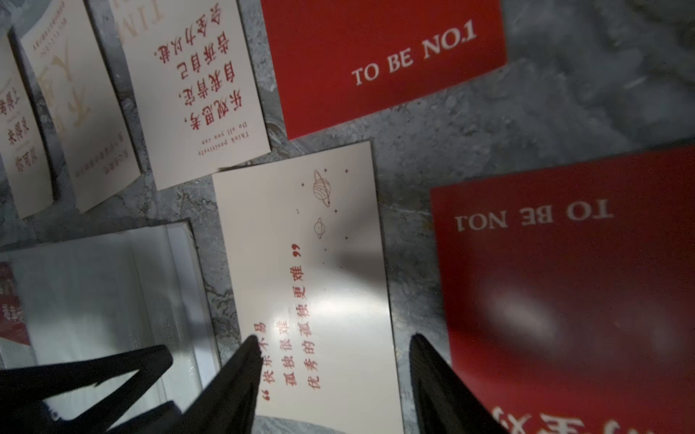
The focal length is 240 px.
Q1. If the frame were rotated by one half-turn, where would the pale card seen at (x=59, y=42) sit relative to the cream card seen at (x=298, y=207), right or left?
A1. right

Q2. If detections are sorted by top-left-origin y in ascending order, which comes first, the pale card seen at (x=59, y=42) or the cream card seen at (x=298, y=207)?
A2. the pale card

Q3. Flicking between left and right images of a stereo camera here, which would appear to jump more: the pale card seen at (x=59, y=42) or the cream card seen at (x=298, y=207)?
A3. the cream card

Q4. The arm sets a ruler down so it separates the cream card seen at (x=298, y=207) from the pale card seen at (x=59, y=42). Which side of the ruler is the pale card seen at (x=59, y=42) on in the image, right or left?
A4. left

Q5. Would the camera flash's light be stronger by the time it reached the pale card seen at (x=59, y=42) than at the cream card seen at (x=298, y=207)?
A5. no

